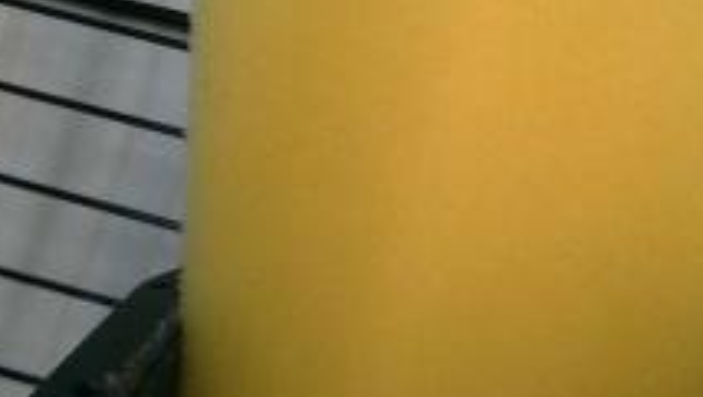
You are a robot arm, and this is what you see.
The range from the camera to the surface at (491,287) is 2.7 inches.
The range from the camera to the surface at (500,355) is 2.7 inches.
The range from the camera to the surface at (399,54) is 2.9 inches.
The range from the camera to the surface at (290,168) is 2.9 inches.
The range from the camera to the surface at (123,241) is 6.8 inches.
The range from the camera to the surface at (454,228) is 2.8 inches.
